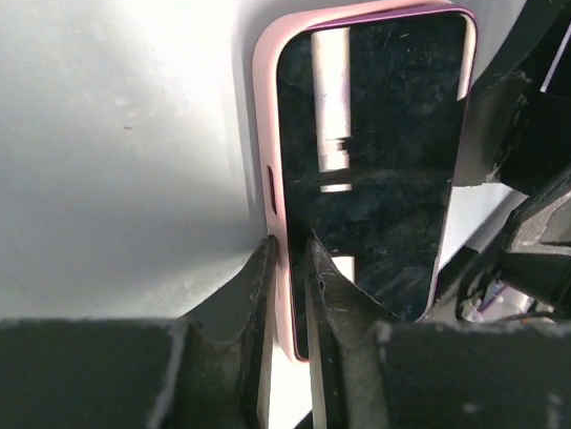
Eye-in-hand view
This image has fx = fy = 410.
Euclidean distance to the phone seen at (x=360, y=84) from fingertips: 6.1 centimeters
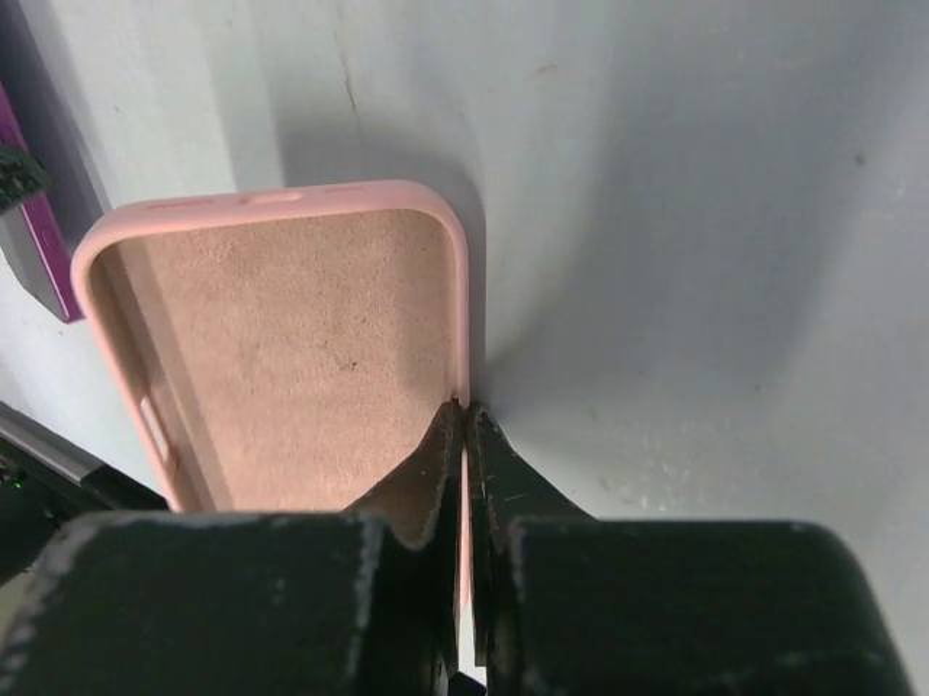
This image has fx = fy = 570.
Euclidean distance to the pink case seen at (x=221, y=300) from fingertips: 6.6 centimeters
